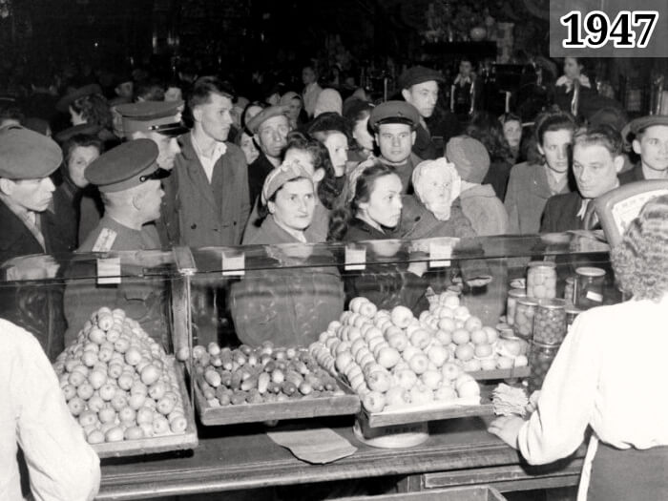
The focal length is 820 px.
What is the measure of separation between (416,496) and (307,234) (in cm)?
181

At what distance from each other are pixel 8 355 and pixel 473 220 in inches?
116

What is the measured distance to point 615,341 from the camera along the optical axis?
2.31 meters

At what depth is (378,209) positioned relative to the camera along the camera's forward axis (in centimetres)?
376

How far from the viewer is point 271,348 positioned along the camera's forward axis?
328cm

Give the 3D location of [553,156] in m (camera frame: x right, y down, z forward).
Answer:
(1.35, -0.57, 5.01)

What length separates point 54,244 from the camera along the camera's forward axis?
13.5 ft

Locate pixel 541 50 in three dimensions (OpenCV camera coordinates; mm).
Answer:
(2975, -2872, 11703)

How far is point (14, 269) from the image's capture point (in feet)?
9.77

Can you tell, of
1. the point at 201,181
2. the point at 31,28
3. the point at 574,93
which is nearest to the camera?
the point at 201,181

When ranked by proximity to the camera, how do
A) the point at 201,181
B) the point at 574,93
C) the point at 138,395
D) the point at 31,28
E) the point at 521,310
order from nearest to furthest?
the point at 138,395 < the point at 521,310 < the point at 201,181 < the point at 574,93 < the point at 31,28

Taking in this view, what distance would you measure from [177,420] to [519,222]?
3.13 metres

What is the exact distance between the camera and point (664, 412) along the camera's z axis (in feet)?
7.70

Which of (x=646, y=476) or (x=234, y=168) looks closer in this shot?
(x=646, y=476)

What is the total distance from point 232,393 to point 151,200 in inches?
43.5

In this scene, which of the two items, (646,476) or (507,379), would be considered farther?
(507,379)

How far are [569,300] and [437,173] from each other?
0.94 m

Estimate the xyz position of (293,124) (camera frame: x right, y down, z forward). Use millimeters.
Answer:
(-317, -986, 6391)

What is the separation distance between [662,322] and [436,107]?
19.7 feet

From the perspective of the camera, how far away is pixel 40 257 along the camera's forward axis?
10.4ft

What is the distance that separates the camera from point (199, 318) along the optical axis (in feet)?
11.3

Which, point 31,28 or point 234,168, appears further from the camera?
point 31,28

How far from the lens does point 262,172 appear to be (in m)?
5.37
